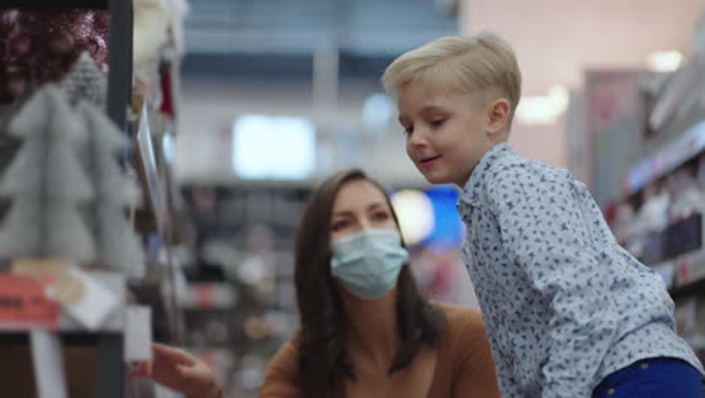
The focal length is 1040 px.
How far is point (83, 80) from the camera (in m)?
1.828
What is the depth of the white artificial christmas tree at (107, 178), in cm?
159.6
